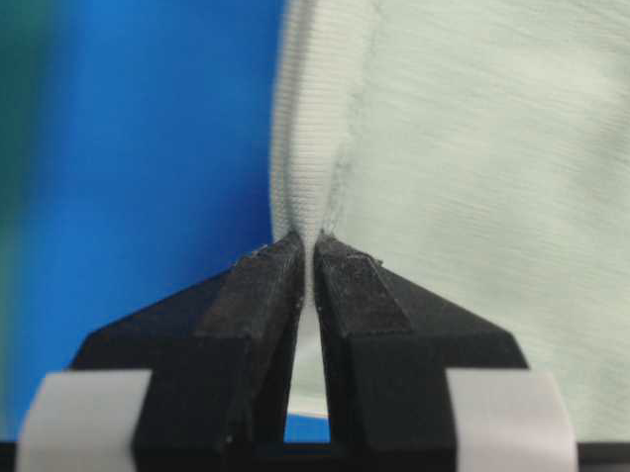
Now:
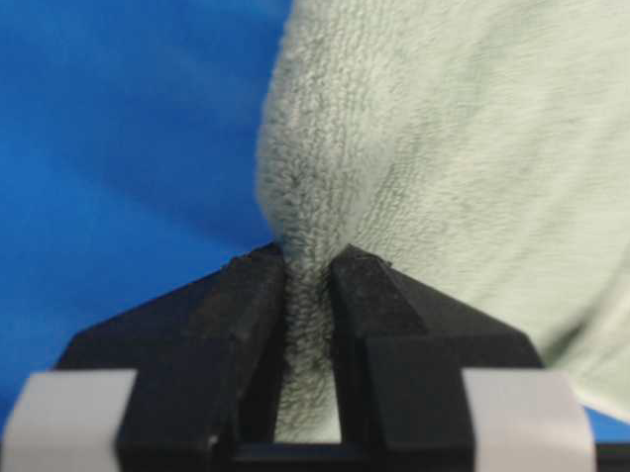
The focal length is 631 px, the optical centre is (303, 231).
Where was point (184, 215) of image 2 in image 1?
out of view
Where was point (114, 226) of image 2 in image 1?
out of view
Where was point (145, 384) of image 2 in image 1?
on the gripper
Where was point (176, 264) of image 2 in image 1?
out of view
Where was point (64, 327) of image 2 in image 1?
out of view
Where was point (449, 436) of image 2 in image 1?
on the gripper
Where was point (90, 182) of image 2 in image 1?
out of view
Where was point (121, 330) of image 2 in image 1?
on the gripper
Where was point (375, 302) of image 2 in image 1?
on the gripper
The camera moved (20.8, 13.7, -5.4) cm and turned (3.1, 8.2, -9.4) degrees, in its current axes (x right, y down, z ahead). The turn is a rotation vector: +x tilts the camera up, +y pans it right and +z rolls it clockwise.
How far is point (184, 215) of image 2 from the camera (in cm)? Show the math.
In image 1: out of view, so can't triangulate
Estimated depth ≈ 29.2 cm
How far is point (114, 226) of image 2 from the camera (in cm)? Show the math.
In image 1: out of view, so can't triangulate
Estimated depth ≈ 29.5 cm
